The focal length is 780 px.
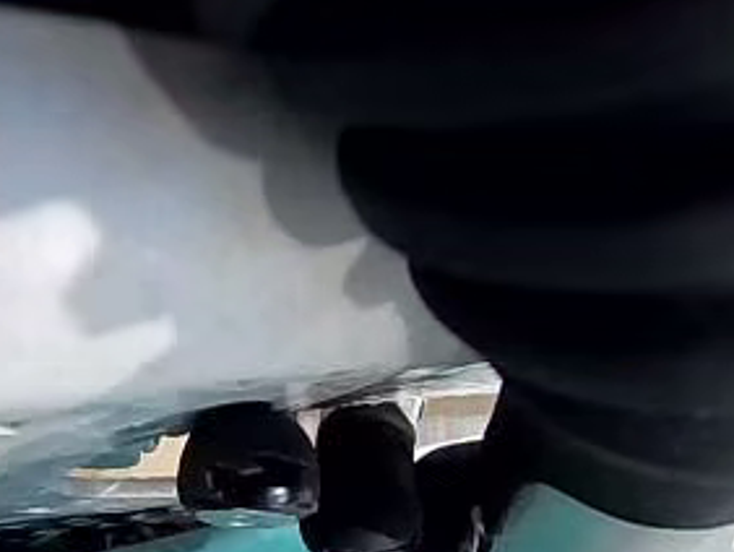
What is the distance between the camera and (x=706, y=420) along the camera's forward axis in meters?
0.075

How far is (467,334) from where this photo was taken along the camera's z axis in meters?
0.079

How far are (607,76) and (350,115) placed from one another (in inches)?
0.77

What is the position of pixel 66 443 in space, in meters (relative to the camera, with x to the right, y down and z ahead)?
(-0.035, 0.019, 0.085)

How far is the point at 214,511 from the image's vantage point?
3.82 inches

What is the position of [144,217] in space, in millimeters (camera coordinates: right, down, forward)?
(-19, -5, 67)

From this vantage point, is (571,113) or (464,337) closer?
(571,113)

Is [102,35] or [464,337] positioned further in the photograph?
[464,337]

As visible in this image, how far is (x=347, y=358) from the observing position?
0.088 m

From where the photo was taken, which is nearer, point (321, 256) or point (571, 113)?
point (571, 113)

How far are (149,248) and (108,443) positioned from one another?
3.8 cm

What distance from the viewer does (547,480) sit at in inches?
3.72

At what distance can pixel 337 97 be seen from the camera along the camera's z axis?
0.210 ft

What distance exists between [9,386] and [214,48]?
3.3 centimetres

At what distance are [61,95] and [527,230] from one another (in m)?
0.036

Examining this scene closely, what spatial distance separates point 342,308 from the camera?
8.4 cm

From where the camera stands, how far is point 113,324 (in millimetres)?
70

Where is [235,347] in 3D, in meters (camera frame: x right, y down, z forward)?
(-0.013, 0.007, 0.079)

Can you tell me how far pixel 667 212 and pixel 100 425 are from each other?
58 millimetres

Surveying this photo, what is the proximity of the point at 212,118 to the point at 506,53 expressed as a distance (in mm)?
24

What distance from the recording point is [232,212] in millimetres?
72
